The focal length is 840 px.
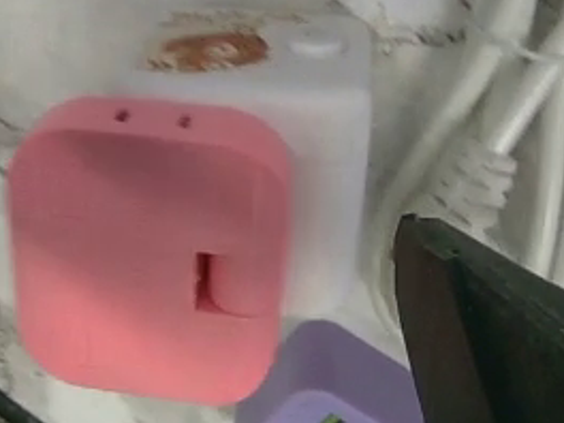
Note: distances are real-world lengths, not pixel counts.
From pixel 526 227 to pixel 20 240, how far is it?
0.123 meters

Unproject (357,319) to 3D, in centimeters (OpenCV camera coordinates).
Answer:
(2.2, 3.3, 26.6)

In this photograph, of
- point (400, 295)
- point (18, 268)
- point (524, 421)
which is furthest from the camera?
point (18, 268)

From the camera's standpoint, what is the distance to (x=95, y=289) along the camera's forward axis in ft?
0.573

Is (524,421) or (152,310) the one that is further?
(152,310)

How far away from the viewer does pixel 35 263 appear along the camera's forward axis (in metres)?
0.173

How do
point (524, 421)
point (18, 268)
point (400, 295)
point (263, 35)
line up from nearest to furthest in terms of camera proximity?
point (524, 421)
point (400, 295)
point (18, 268)
point (263, 35)

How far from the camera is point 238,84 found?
16.9 centimetres

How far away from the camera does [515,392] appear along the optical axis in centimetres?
10.2

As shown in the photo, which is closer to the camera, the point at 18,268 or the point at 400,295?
the point at 400,295

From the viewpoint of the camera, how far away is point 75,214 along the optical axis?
0.544 feet

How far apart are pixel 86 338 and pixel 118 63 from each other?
84 millimetres

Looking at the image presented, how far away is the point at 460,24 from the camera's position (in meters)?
0.216

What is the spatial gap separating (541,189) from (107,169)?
108mm

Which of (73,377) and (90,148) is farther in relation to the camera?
(73,377)

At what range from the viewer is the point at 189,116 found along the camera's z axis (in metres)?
0.162

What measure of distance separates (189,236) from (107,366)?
0.131 feet

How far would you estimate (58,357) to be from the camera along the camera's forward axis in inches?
7.29

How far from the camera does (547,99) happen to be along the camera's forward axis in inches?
8.01

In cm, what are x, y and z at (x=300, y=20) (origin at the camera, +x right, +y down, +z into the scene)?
(0.4, -4.8, 20.8)

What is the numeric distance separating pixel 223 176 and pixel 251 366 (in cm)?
4.6

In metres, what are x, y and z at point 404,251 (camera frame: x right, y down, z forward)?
(0.021, 0.007, 0.150)
